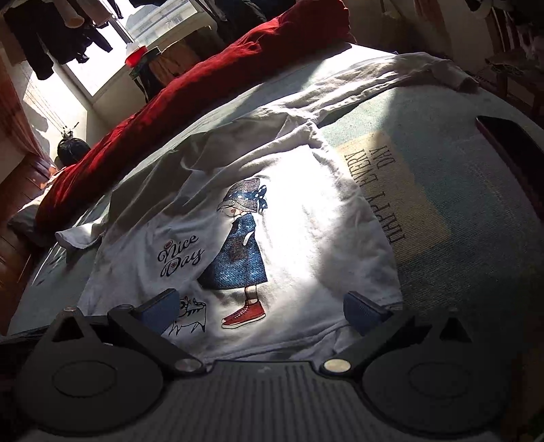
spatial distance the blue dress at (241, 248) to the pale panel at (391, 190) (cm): 14.8
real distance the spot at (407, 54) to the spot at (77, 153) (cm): 232.8
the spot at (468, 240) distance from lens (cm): 13.9
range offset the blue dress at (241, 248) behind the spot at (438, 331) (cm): 18.0
